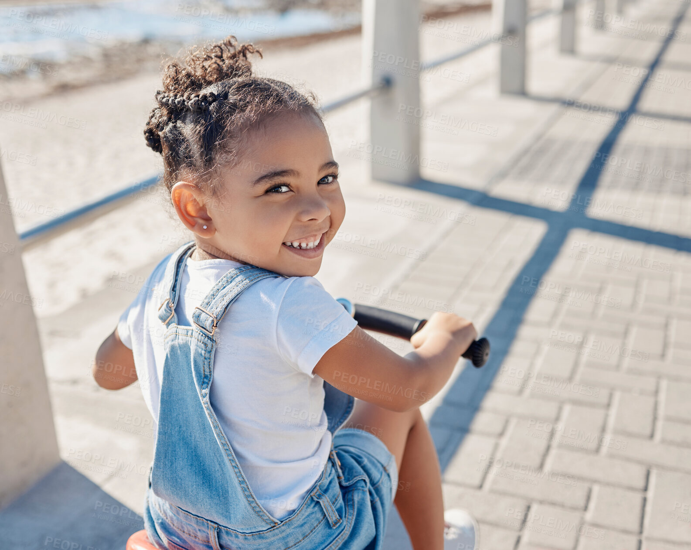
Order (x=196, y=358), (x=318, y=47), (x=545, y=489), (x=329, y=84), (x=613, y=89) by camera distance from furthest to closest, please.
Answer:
(x=318, y=47), (x=329, y=84), (x=613, y=89), (x=545, y=489), (x=196, y=358)

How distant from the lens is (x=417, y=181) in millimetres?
5934

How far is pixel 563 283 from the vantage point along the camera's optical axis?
4.00m

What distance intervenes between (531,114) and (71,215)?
6.91 m

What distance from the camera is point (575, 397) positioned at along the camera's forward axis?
2932mm

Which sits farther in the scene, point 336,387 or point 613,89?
point 613,89

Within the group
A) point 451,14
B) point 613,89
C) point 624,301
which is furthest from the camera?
point 451,14

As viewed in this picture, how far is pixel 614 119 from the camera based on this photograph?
782cm

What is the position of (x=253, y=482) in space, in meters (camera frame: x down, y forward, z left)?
(0.40, 1.33, 0.18)

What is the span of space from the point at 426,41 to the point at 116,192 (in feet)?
56.3

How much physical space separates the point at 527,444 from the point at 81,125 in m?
9.20

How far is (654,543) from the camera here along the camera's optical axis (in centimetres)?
217

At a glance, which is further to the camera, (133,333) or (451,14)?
(451,14)

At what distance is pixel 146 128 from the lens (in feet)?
4.74

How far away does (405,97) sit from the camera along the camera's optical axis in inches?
223

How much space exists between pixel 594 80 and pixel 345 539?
33.3 feet

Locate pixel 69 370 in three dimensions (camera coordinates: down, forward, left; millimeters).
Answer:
(450, 3234, 1298)

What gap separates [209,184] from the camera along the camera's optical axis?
131 centimetres

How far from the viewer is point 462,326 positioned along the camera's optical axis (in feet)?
5.22

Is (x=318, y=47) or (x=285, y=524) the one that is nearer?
(x=285, y=524)

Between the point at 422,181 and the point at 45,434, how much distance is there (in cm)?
413

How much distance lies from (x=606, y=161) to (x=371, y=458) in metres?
5.52

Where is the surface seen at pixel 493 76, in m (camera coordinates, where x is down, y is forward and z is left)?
(-3.26, 11.29, -2.43)
